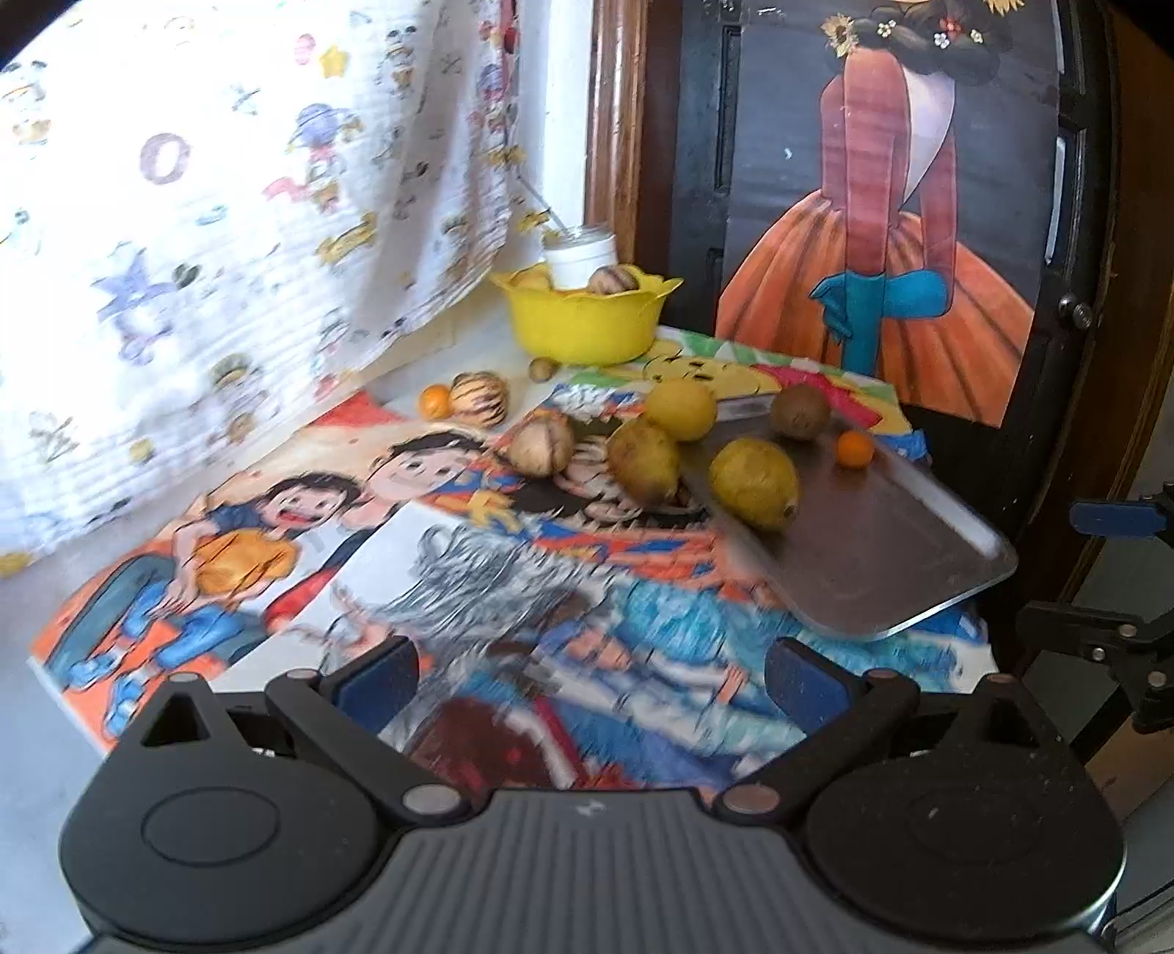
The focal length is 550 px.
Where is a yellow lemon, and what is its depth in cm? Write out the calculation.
Position in the image: (681, 409)
Opposite edges: (652, 386), (711, 427)
Apparent size = sqrt((711 - 652)**2 + (427 - 386)**2) = 72 px
Physical size ~ 6.1 cm
Distance = focal length * physical size / apparent size = 550 * 6.1 / 72 = 46.6 cm
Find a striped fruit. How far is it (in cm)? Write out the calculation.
Position in the image: (479, 397)
Opposite edges: (476, 428), (479, 372)
Apparent size = sqrt((479 - 476)**2 + (428 - 372)**2) = 56 px
Physical size ~ 4.9 cm
Distance = focal length * physical size / apparent size = 550 * 4.9 / 56 = 48.1 cm
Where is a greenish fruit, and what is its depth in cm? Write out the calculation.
Position in the image: (644, 461)
Opposite edges: (613, 433), (677, 493)
Apparent size = sqrt((677 - 613)**2 + (493 - 433)**2) = 88 px
Physical size ~ 6.0 cm
Distance = focal length * physical size / apparent size = 550 * 6.0 / 88 = 37.5 cm
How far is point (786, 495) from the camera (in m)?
0.33
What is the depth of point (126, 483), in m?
0.23
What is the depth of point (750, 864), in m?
0.04
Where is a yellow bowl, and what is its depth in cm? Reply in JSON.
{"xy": [584, 320], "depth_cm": 55.1}
